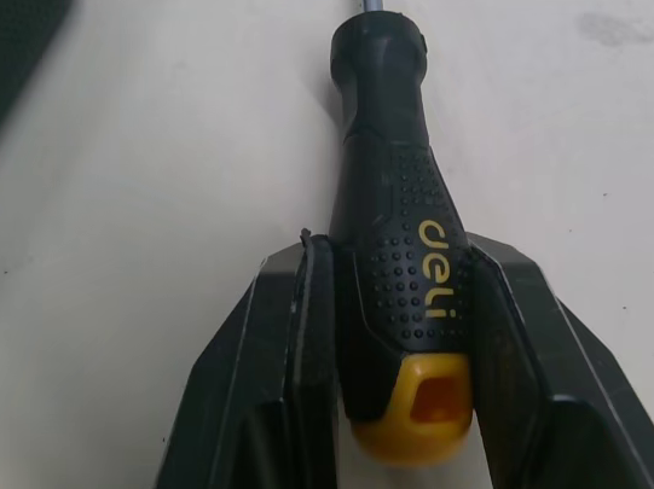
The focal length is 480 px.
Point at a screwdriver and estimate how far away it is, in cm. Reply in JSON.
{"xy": [398, 239], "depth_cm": 8.0}
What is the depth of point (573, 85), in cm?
11.7
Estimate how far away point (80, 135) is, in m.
0.12
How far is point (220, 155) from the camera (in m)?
0.11
